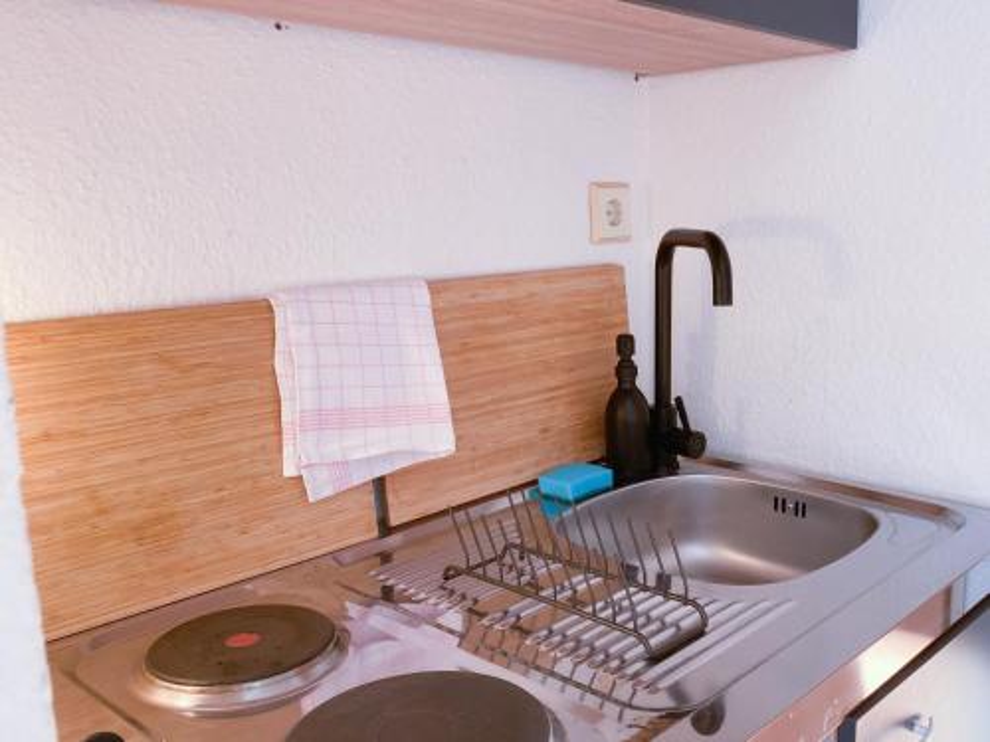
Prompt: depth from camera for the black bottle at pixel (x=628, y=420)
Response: 6.5ft.

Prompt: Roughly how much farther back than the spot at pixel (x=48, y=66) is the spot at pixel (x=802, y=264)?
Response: 1.5ft.

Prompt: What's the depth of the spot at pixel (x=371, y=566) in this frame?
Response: 5.6ft.

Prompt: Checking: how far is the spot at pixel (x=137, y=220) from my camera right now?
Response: 5.2ft.

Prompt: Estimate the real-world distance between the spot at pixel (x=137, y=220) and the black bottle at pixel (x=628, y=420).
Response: 2.5ft.

